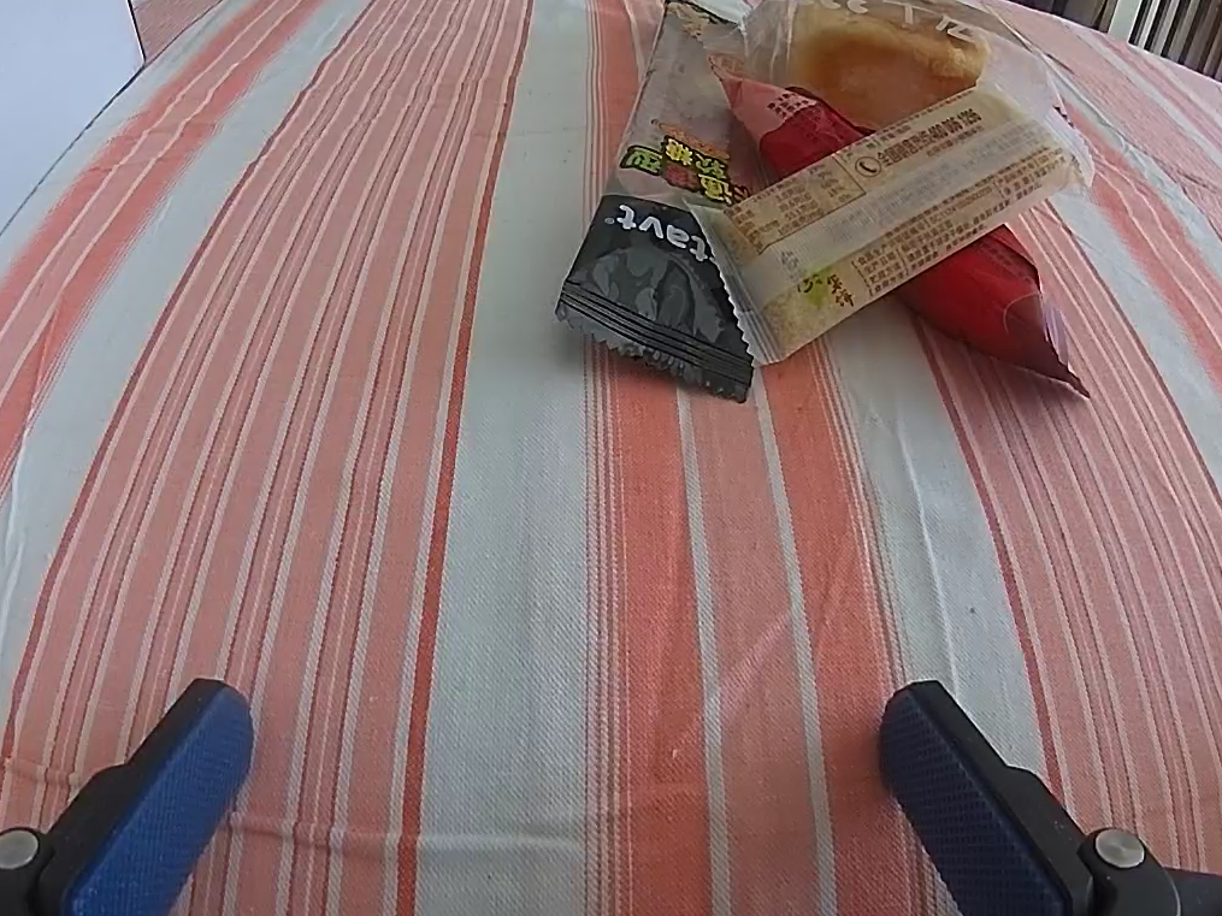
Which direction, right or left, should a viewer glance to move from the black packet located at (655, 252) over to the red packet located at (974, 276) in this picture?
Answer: Right
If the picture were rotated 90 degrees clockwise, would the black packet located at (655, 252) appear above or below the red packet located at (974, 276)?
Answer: Above
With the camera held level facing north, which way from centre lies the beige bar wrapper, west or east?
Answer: East
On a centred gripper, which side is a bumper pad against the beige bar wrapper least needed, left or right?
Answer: Left
